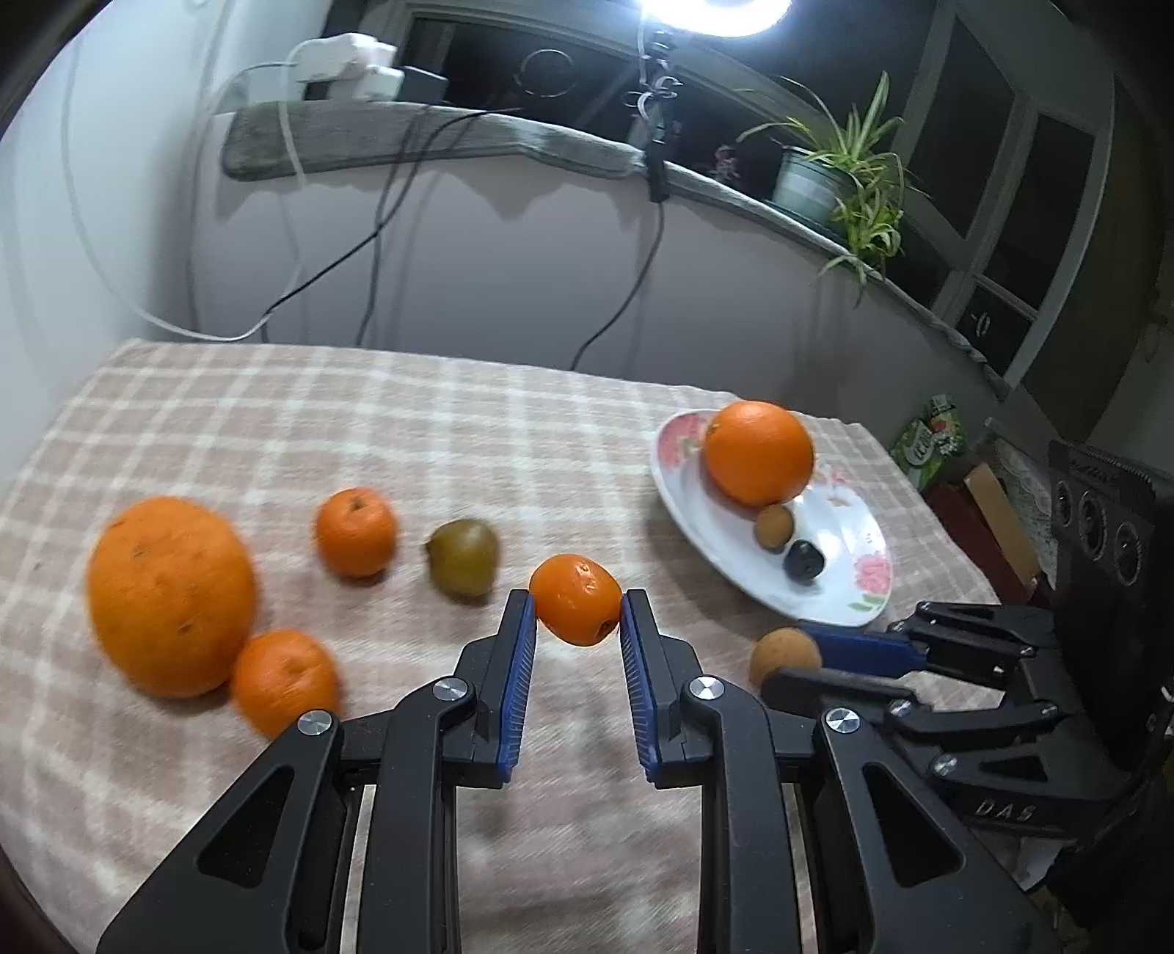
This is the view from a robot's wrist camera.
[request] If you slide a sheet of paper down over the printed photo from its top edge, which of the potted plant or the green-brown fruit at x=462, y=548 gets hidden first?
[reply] The potted plant
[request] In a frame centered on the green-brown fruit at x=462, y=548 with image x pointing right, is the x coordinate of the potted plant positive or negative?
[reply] Positive
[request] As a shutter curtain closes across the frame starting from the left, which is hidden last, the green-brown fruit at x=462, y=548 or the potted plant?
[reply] The potted plant
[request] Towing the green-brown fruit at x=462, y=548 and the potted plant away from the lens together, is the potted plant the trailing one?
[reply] No
